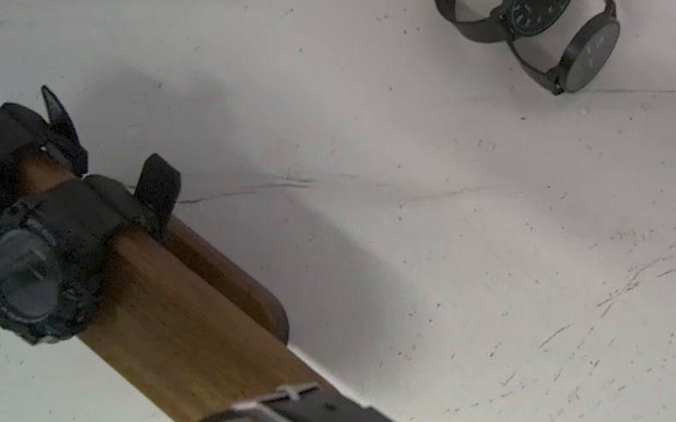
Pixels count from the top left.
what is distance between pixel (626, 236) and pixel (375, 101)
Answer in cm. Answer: approximately 15.7 centimeters
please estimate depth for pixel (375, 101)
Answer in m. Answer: approximately 0.335 meters
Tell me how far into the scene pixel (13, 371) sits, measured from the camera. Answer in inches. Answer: approximately 14.0 inches
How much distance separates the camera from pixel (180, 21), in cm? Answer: approximately 36.9 centimeters
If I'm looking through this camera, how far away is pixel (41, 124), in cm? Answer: approximately 29.0 centimeters
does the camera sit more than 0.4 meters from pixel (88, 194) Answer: no
